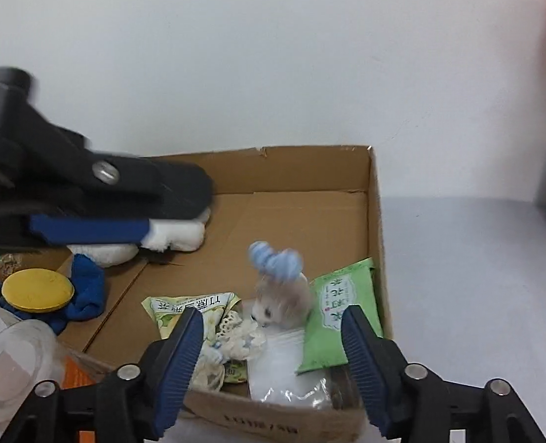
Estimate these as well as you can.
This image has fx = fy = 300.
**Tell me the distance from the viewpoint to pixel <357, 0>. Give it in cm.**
Around 27.3 centimeters.

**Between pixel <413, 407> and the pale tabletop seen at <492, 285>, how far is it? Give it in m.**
Roughly 0.262 meters in a straight line.

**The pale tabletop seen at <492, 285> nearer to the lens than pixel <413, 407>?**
no

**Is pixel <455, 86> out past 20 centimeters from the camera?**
yes

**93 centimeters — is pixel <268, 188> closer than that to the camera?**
yes

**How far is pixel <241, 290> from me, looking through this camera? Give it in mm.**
295 millimeters from the camera.

